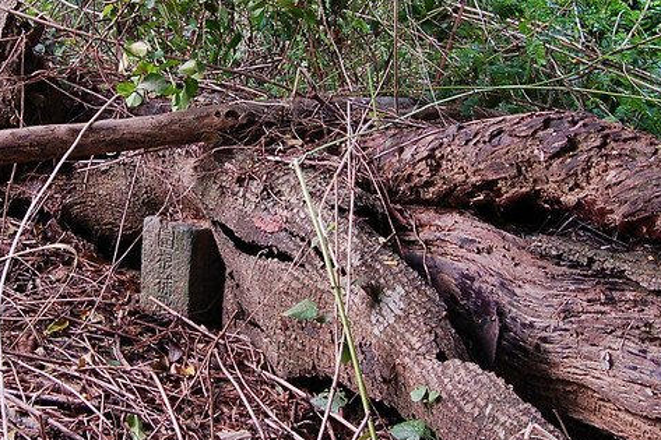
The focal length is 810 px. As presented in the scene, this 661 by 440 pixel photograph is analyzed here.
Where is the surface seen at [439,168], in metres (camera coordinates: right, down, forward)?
(0.30, -0.14, 2.23)

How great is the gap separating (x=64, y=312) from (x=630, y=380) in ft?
5.36

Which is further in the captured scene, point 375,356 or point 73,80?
point 73,80

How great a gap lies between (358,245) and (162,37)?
1.18 meters

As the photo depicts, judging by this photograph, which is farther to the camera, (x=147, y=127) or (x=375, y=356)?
(x=147, y=127)

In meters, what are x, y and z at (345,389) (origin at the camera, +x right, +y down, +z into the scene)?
(0.04, 0.45, 2.17)

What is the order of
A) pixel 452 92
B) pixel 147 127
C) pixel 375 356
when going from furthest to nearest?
pixel 452 92 → pixel 147 127 → pixel 375 356

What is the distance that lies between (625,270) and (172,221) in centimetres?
138

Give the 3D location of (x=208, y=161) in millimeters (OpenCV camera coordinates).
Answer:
(-392, -189, 2591)

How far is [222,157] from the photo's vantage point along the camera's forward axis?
2.58 m

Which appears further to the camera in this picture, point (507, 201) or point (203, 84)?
point (203, 84)

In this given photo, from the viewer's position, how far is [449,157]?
7.22ft

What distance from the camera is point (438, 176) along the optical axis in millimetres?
2244

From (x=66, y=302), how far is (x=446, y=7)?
5.69 ft

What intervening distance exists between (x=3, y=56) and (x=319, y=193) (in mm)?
1421

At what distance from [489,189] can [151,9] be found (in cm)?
134

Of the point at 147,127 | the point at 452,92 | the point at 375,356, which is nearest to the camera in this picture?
the point at 375,356

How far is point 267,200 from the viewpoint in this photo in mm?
2384

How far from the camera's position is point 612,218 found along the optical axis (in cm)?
187

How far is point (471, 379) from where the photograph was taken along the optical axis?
5.77 feet

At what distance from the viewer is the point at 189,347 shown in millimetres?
2415

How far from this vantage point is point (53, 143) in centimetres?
250

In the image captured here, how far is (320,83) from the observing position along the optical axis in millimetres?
3052
